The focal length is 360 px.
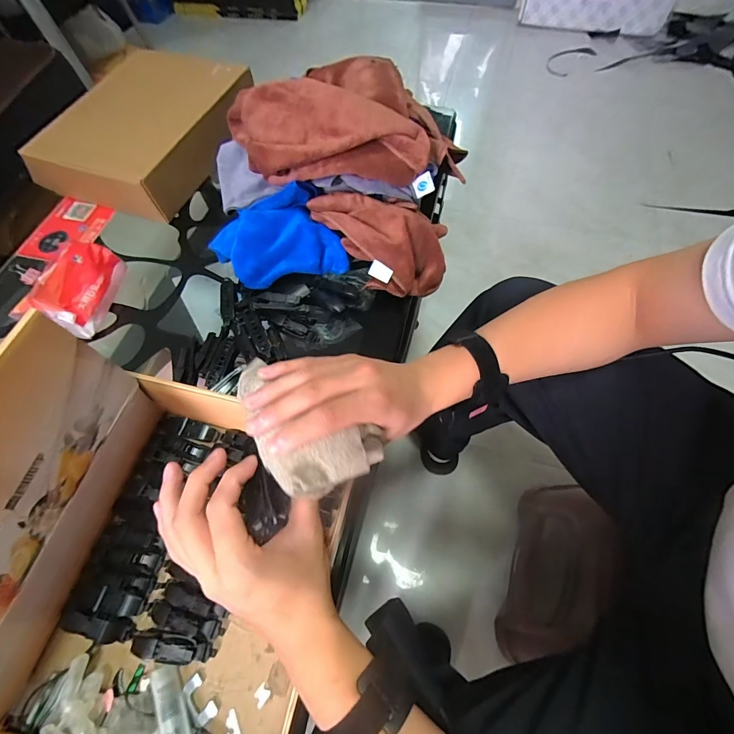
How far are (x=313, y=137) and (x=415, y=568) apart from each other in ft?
2.753

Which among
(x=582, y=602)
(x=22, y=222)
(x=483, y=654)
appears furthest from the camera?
(x=22, y=222)

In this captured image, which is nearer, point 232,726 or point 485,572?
point 232,726

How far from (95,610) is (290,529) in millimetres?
285

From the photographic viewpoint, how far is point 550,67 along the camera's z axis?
72.72 inches

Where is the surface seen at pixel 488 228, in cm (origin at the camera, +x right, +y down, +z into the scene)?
(41.3, -47.0, 121.3)

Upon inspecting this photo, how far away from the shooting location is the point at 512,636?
0.657 m

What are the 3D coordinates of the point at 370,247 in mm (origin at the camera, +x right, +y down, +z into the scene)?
(6, -173, 515)

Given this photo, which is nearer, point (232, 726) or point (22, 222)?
point (232, 726)

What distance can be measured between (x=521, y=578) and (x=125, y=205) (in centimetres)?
103.1

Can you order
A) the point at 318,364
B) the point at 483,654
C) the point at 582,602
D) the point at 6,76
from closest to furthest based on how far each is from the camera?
the point at 318,364, the point at 582,602, the point at 483,654, the point at 6,76

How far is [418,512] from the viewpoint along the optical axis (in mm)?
837

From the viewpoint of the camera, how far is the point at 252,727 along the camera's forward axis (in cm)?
34.1

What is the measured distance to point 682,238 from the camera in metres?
1.227

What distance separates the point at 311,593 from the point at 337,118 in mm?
516

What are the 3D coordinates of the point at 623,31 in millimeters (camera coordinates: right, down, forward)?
(1388, -1810, 1930)

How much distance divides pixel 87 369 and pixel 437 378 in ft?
1.030

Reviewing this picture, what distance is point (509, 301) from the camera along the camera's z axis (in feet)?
1.474

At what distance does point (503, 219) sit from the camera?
4.010ft

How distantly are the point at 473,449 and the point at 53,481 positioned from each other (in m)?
0.759

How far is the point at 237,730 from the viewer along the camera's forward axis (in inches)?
13.32

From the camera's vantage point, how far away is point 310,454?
0.247 metres

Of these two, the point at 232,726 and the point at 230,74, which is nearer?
the point at 232,726
